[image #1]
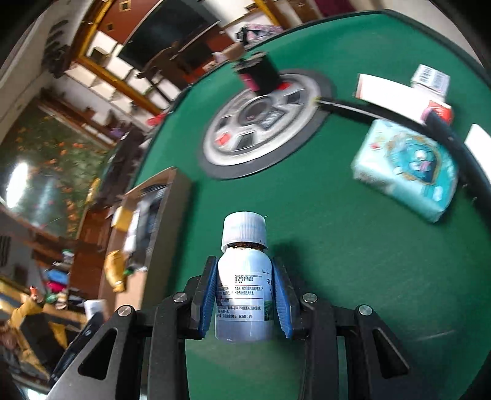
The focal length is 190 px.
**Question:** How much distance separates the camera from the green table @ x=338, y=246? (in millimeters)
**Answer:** 119 millimeters

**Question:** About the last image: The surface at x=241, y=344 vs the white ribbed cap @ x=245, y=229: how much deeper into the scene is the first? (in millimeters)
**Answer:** 24 millimeters

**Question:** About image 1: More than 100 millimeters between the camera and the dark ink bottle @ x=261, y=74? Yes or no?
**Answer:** yes

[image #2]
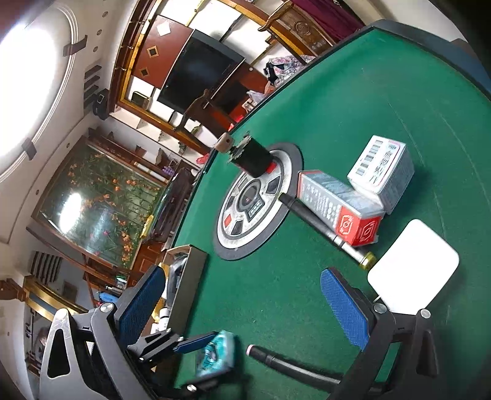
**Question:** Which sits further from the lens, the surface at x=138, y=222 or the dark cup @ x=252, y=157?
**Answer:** the surface at x=138, y=222

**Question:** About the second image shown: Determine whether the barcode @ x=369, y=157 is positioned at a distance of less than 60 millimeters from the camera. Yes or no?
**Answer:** no

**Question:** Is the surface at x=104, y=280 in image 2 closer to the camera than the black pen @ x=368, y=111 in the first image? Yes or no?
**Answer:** no

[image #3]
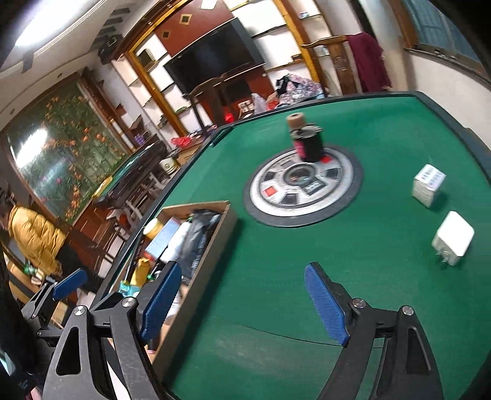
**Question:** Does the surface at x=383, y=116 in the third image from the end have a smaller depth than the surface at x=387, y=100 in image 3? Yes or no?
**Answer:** yes

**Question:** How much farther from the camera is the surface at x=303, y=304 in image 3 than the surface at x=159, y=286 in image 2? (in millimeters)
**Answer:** 87 millimeters

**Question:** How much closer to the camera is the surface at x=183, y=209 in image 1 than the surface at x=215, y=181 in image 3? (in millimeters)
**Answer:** 208 millimeters

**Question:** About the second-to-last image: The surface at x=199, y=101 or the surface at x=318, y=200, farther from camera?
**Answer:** the surface at x=199, y=101

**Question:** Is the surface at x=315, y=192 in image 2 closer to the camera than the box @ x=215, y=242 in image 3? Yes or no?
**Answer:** yes

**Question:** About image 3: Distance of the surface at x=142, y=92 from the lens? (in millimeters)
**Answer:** 2271 millimeters

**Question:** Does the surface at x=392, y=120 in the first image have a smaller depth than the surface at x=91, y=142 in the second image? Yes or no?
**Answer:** yes

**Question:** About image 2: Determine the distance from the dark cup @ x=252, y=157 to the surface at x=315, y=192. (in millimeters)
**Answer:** 173 millimeters

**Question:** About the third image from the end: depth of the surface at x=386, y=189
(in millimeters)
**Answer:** 102 millimeters

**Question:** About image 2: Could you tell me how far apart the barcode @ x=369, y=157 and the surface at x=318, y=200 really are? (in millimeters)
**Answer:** 56 millimeters

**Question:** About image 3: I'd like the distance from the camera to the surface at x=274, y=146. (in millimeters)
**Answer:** 443 millimeters

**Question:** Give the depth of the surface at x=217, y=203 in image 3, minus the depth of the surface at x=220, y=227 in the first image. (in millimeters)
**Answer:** 112 millimeters

